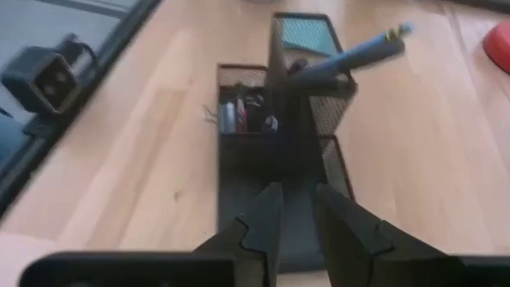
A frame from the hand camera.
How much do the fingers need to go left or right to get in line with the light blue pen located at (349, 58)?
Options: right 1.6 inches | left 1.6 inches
right 1.6 inches
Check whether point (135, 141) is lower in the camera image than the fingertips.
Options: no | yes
no
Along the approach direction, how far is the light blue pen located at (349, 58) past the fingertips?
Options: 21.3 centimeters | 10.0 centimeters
10.0 centimeters
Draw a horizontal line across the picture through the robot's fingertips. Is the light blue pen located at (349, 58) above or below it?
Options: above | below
above
